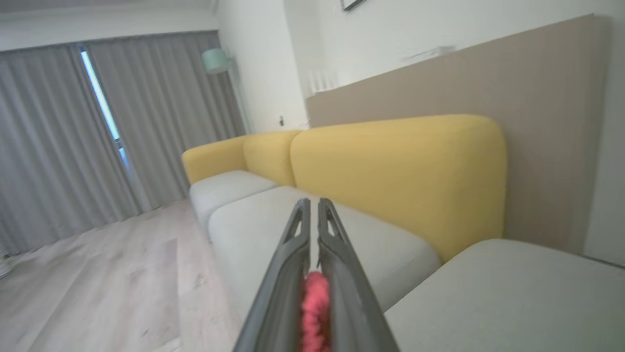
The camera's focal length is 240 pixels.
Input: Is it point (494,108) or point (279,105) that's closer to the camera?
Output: Point (494,108)
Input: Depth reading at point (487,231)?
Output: ~0.78 m
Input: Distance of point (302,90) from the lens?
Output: ~1.78 m
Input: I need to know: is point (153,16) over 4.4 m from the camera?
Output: No
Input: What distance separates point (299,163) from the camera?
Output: ~1.50 m
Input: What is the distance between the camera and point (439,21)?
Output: ~1.08 m
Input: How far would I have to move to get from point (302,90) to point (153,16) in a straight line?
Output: ~2.32 m
